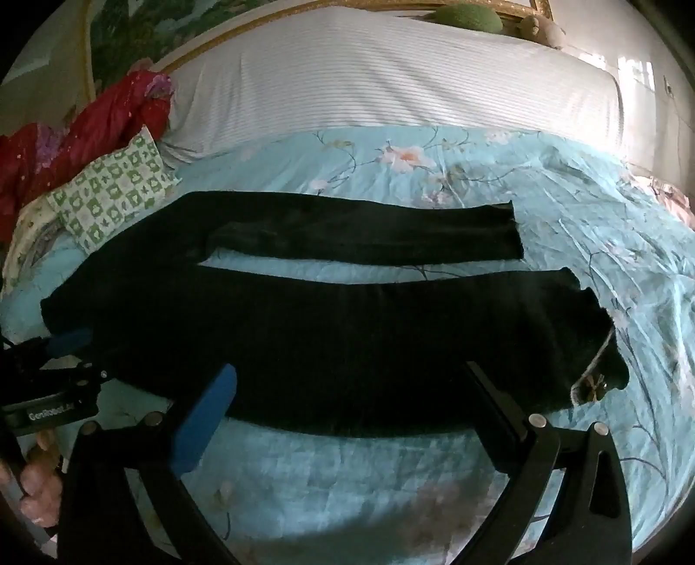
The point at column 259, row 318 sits 8 inches from the camera.
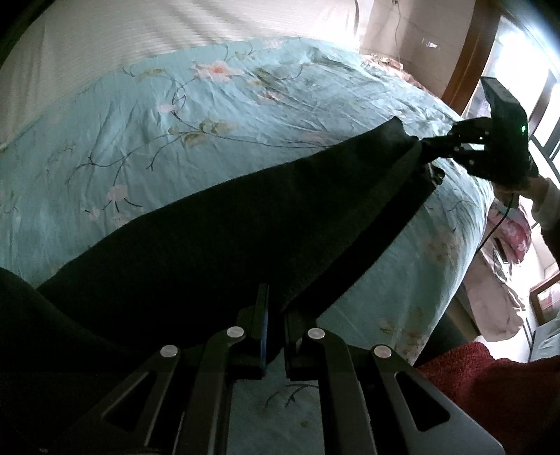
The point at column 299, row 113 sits 12 inches from the camera.
